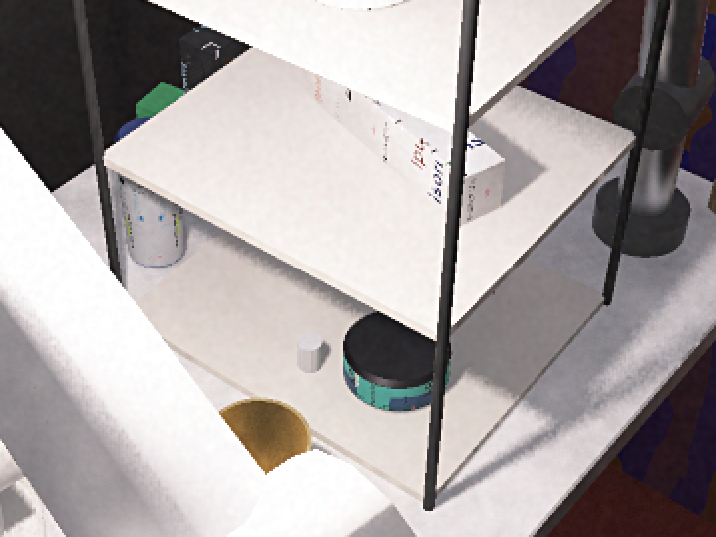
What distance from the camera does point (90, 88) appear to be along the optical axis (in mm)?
954

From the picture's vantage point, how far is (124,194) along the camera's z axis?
1.12m

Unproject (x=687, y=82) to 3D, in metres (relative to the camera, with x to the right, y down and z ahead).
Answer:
(0.265, -0.150, 1.087)

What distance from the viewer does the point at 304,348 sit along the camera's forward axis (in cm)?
105.7

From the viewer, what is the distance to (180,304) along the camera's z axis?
1.13 metres

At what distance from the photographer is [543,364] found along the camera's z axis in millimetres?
1087

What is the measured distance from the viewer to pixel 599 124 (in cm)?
103.7

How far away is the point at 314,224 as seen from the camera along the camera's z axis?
0.95 metres

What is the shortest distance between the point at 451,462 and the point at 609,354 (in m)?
0.18

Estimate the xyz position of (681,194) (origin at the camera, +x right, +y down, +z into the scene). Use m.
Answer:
(0.287, -0.066, 1.204)

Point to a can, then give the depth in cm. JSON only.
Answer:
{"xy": [389, 364], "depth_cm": 103.6}

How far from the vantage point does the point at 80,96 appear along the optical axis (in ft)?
5.06

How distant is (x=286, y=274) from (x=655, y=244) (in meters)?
0.32
